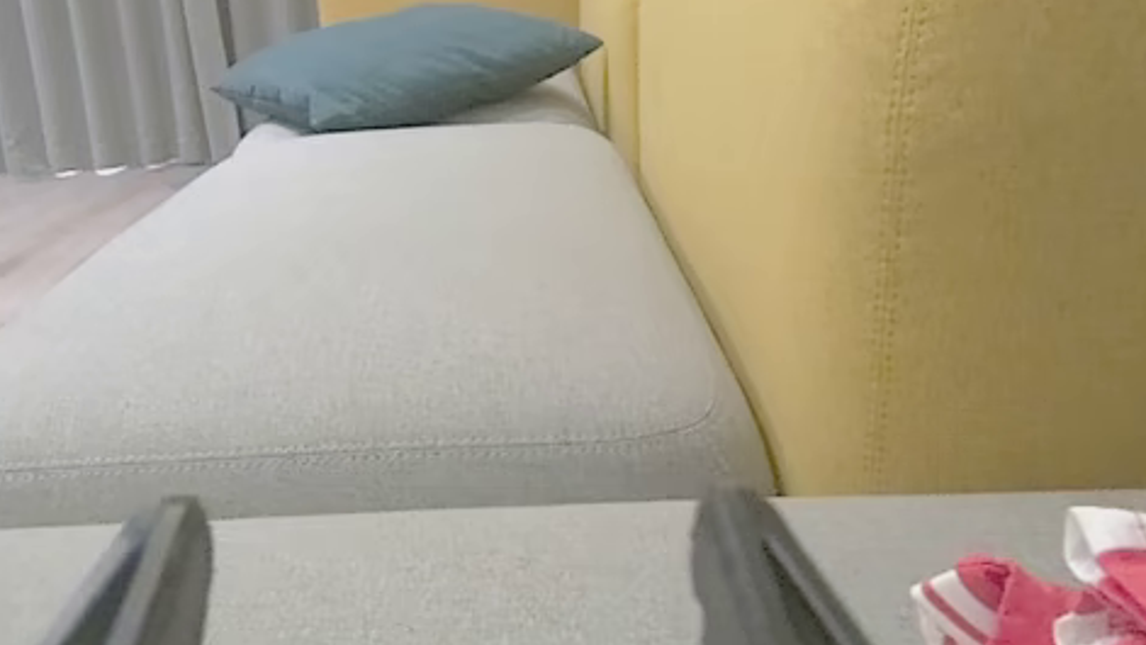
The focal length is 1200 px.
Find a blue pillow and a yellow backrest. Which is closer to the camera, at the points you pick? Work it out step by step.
Blue pillow: pixel (427, 62), depth ≈ 174.3 cm
Yellow backrest: pixel (1076, 98), depth ≈ 51.6 cm
Comparison: 51.6 < 174.3
Closer to the camera: yellow backrest
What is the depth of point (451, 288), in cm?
84.4
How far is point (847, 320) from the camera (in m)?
0.603
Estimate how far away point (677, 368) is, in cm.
72.9
